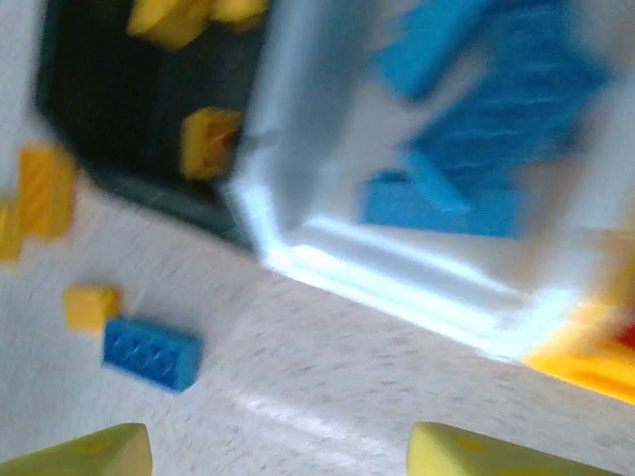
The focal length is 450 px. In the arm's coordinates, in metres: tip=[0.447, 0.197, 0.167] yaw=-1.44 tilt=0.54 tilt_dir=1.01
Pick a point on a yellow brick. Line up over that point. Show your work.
Yellow brick: at (47, 183)
Spot straight below the gripper: (400, 309)
Gap right in the image ≈ -0.227 m
Gap up in the image ≈ 0.073 m
Image right, in the arm's axes = (cos(yaw), sin(yaw)) = (cos(-1.44), sin(-1.44)) = (0.130, -0.991)
Image up, in the arm's axes = (-sin(yaw), cos(yaw)) = (0.991, 0.130)
Move = gap right · image right + gap up · image up = -0.227 · (0.130, -0.991) + 0.073 · (0.991, 0.130) = (0.043, 0.234) m
Target = tip + move = (0.447, 0.197) + (0.043, 0.234) = (0.490, 0.431) m
Distance to move = √(0.043² + 0.234²) = 0.238 m
Lined up to begin with (within 0.02 m)? 0.238 ≥ 0.02, so no
